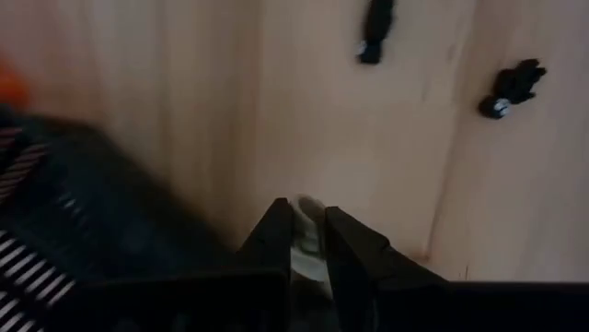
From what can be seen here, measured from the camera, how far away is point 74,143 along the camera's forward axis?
0.139m

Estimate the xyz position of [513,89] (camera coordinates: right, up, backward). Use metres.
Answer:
(0.115, 0.042, -0.156)

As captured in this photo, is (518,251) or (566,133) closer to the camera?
(566,133)

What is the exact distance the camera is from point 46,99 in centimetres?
16.0

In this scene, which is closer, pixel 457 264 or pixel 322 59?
pixel 322 59

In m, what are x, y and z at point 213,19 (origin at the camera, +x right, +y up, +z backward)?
(-0.042, 0.076, -0.152)

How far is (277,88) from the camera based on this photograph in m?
0.162

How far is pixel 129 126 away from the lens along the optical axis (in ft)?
0.544

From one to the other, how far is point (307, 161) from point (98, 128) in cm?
12.0

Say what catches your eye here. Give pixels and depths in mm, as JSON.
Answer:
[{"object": "whitish trinket", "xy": [306, 248], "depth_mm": 107}]

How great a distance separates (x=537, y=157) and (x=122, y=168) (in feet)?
0.786

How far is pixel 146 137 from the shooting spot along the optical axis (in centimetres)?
16.8

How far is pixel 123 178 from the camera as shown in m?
0.154

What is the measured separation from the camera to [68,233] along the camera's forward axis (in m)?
0.181

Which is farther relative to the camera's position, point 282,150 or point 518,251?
point 518,251

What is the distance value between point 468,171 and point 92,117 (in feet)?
0.722

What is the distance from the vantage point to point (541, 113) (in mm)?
170

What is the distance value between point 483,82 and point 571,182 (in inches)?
3.51
